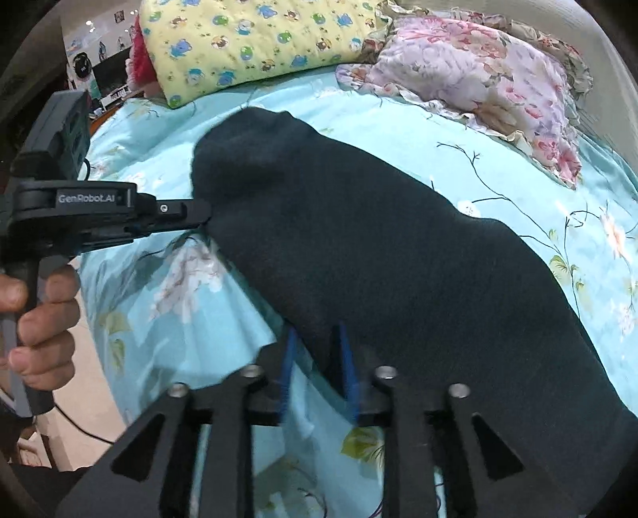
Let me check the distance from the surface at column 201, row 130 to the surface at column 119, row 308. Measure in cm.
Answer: Looks like 26.7 cm.
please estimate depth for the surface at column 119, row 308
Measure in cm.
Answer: 15.7 cm, roughly.
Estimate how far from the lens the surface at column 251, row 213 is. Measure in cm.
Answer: About 16.1 cm from the camera.
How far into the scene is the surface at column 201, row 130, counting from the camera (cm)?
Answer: Close to 29.1 cm.
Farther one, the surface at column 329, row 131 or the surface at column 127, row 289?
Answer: The surface at column 329, row 131 lies farther out.
